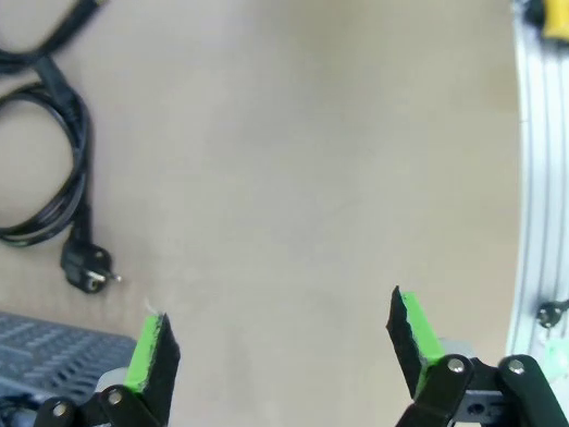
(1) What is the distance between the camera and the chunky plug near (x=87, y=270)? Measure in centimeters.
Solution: about 26.7 centimeters
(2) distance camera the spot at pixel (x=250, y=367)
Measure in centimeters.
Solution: about 30.2 centimeters
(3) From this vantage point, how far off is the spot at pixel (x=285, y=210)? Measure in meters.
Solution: about 0.294 meters
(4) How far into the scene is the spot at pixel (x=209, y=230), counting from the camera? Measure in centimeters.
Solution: about 29.6 centimeters
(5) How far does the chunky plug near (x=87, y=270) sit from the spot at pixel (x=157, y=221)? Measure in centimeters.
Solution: about 6.6 centimeters
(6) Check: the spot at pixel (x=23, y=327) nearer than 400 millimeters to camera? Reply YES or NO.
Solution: YES
